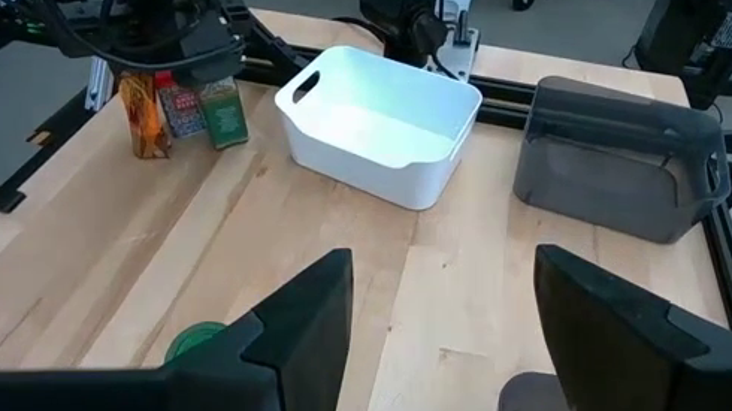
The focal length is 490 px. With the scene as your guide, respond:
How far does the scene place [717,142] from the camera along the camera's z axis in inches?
18.49

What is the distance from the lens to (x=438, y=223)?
1.647 feet

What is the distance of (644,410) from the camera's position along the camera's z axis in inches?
2.48

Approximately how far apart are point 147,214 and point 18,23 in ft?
1.429

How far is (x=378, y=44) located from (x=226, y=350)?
715mm

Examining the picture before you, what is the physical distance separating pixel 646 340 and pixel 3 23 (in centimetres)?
89.4

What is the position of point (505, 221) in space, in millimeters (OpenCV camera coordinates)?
(148, 17, 503)

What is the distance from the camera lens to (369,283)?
45.5 centimetres

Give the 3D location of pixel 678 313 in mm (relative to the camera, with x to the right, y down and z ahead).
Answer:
(47, 16, 70)

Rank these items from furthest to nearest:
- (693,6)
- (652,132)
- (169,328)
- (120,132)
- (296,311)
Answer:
(693,6) → (120,132) → (652,132) → (169,328) → (296,311)

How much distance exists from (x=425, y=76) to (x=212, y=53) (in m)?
0.235

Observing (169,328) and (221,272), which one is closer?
(169,328)

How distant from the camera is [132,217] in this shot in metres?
0.505

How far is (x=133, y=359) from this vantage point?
408 millimetres

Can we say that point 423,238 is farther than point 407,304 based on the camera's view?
Yes

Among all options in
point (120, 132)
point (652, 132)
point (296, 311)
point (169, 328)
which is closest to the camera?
point (296, 311)

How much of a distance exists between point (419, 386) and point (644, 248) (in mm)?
276

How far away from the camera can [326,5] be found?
247.0 cm

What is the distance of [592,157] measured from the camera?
50.2cm

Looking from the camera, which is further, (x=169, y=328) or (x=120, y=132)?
(x=120, y=132)

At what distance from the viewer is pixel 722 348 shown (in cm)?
6.1

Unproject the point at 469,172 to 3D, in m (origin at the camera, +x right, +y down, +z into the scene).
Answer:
(0.120, -0.038, 0.550)

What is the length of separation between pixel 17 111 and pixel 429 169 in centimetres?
206.2
